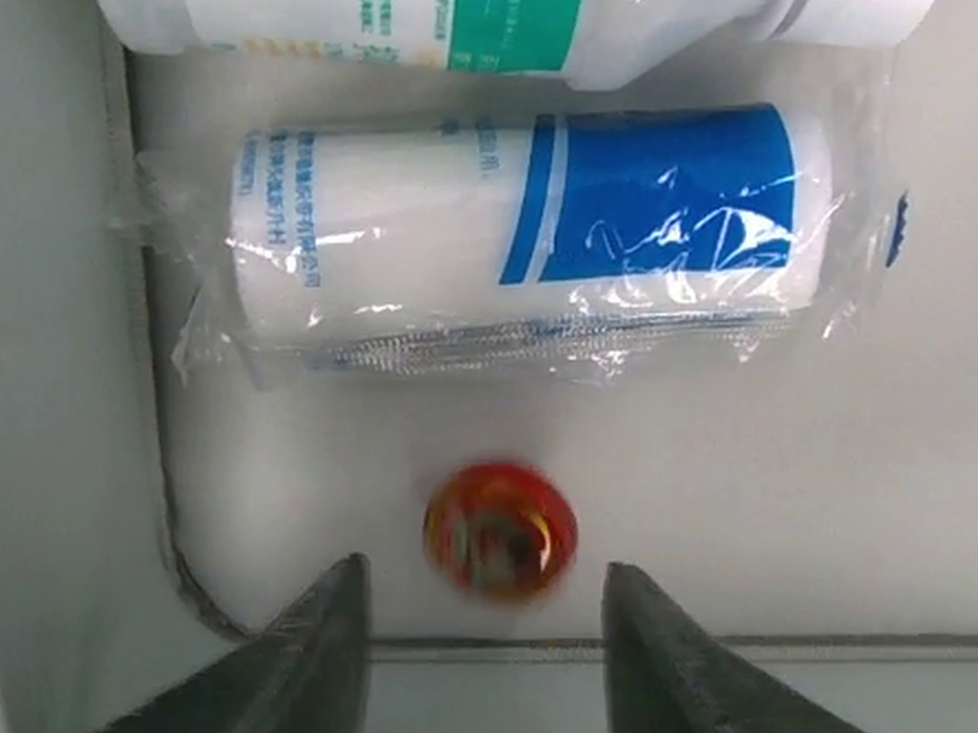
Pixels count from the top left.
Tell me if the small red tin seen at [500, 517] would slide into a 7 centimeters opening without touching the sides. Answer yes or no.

yes

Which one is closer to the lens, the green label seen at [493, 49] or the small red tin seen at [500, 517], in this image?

green label

